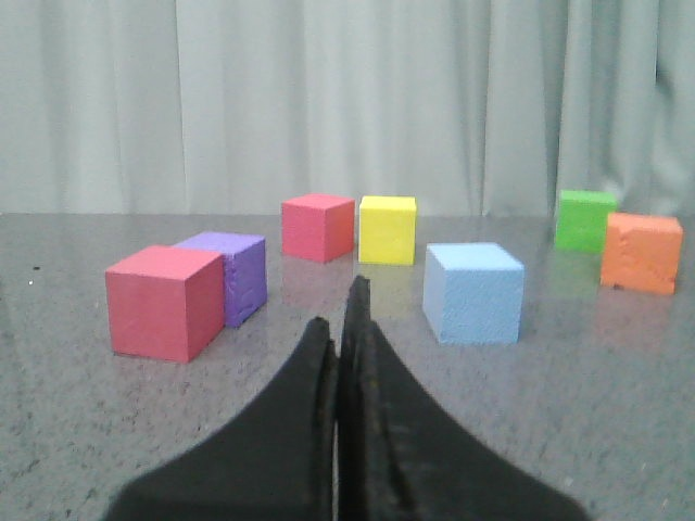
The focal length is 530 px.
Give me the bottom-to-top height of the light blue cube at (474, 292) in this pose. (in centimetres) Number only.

6.0

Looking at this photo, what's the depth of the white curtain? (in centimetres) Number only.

76.1

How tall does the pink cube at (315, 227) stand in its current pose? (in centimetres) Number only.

6.2

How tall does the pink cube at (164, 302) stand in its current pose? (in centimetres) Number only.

6.3

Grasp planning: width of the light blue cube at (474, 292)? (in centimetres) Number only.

8.0

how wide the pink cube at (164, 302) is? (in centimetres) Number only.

7.9

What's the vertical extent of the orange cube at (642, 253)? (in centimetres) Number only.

6.2

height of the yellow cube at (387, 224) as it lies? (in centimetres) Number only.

6.5

